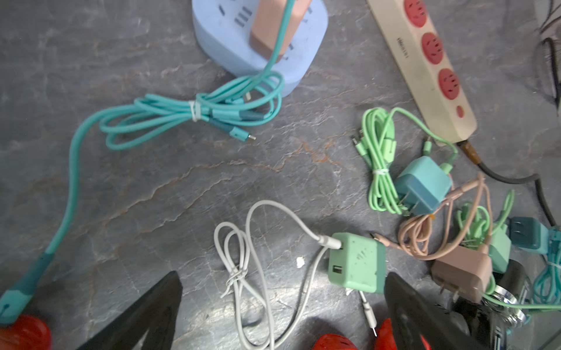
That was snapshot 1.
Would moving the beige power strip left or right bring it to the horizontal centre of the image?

left

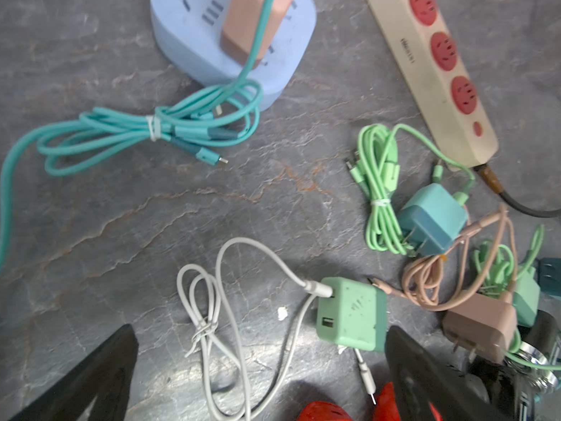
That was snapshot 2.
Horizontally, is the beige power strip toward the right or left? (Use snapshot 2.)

right

